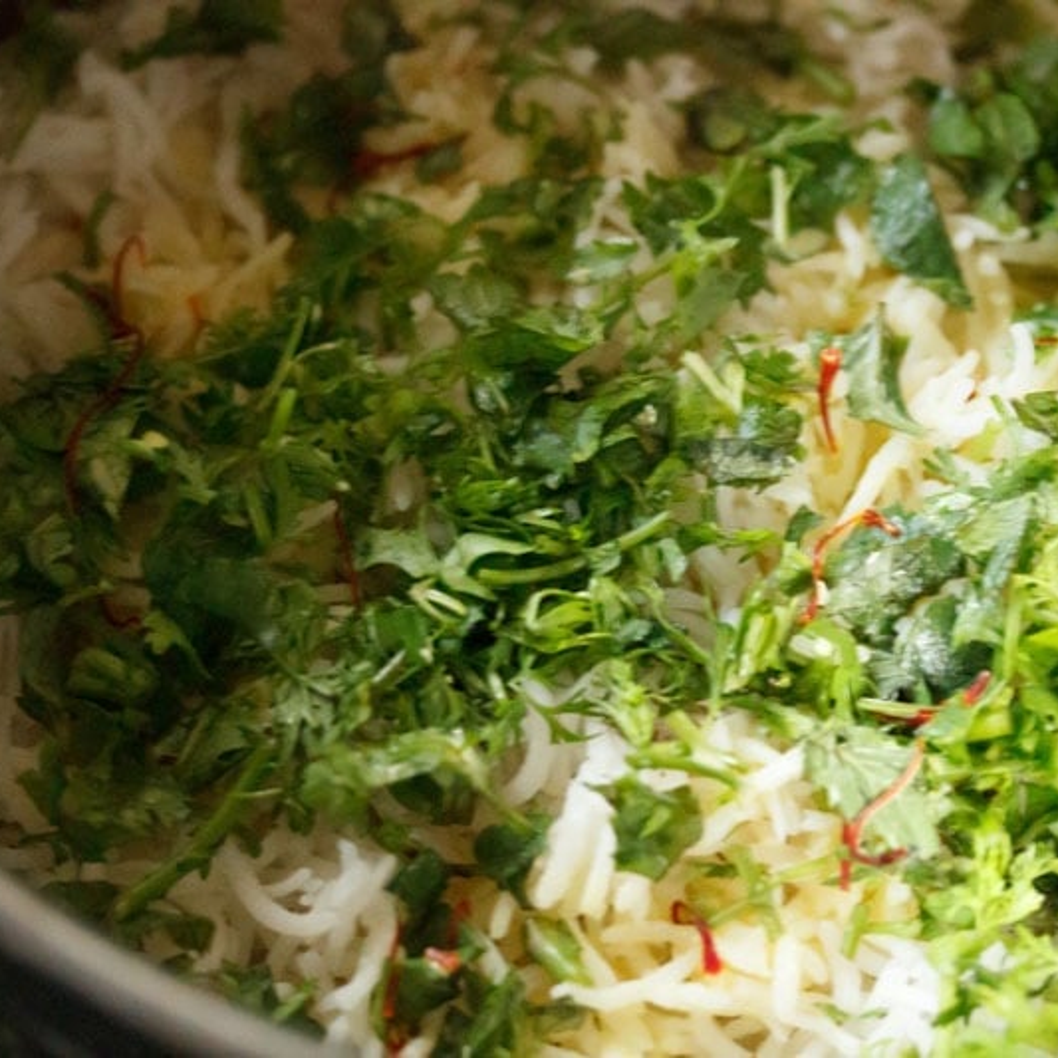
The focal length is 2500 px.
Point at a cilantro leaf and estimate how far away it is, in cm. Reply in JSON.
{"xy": [916, 231], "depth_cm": 26.5}
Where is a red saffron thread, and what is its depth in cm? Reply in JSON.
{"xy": [118, 380], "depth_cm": 25.2}
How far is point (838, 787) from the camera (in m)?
0.226
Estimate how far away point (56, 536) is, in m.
0.238
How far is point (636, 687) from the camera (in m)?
0.231
